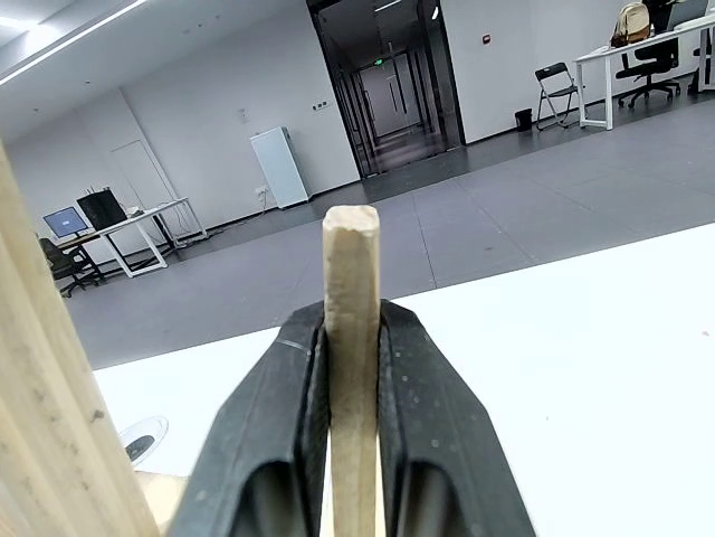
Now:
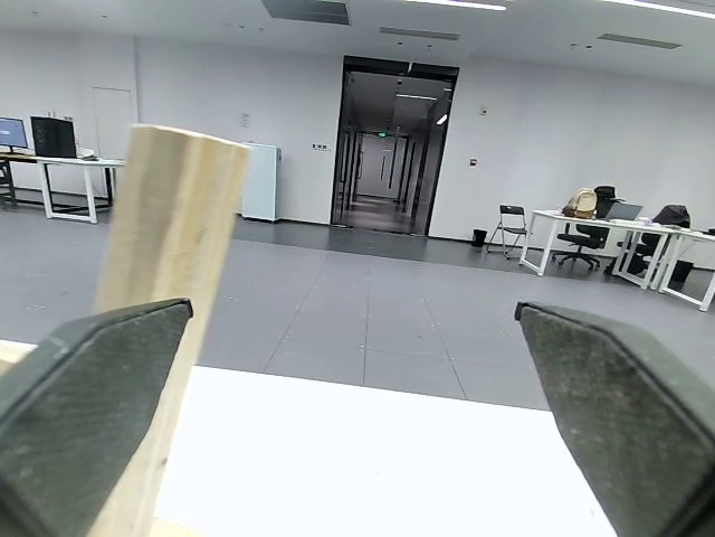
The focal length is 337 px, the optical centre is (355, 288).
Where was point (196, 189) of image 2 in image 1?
moved
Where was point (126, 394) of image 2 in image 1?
on the gripper
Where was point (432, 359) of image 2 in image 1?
[510, 266]
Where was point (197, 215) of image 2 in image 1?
moved
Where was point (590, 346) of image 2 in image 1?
on the gripper
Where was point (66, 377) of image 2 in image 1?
on the gripper
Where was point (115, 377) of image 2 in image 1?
on the gripper
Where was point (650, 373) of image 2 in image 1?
on the gripper
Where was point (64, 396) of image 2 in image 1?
on the gripper
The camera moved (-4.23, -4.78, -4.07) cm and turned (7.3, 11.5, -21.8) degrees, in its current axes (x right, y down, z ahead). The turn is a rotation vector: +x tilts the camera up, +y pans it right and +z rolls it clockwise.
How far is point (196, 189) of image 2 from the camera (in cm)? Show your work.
Same point in image 1: it moved, so can't triangulate
Depth by eye ≈ 15.5 cm
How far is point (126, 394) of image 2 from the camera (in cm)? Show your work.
Same point in image 1: it moves with the camera, so can't triangulate
Depth by eye ≈ 7.6 cm
